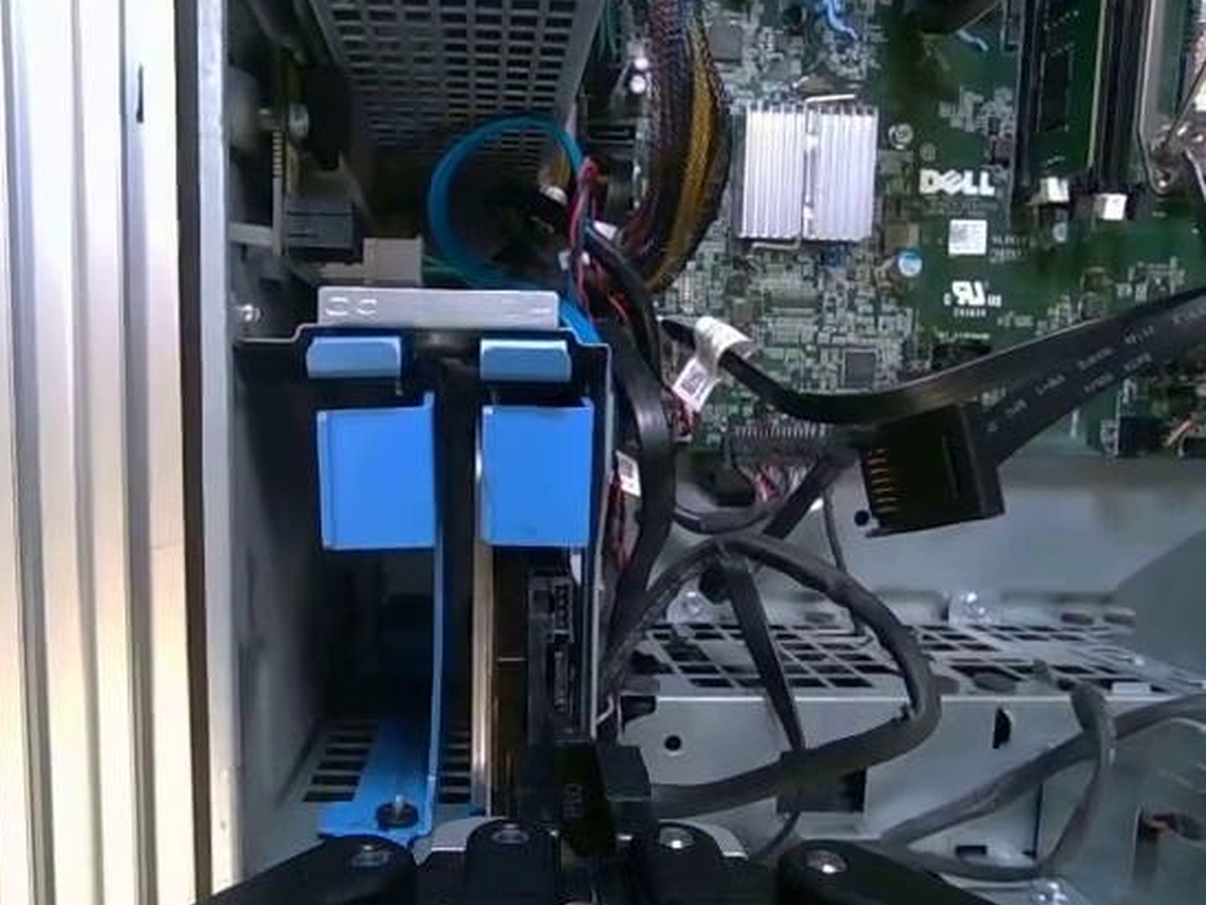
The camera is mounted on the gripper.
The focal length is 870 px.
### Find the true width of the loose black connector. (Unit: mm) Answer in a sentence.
The estimated width of the loose black connector is 14 mm.

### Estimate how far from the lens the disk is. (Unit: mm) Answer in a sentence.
The camera is separated from the disk by 162 mm.

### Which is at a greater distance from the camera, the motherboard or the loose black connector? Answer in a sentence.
Of the motherboard and the loose black connector, the camera is farther from the motherboard.

